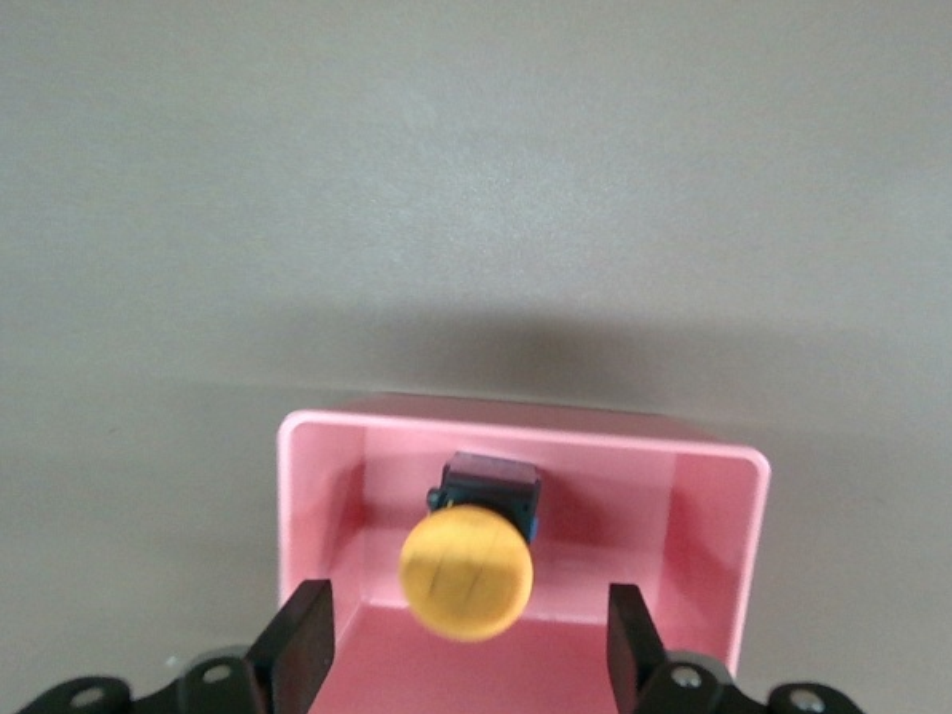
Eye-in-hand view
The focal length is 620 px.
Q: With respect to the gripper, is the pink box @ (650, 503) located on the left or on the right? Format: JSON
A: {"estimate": "right"}
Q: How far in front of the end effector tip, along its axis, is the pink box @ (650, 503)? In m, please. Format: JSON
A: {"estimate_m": 0.09}
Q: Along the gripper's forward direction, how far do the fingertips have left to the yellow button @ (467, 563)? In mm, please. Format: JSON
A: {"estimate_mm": 9}
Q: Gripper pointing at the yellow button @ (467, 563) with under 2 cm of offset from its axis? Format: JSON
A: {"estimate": true}
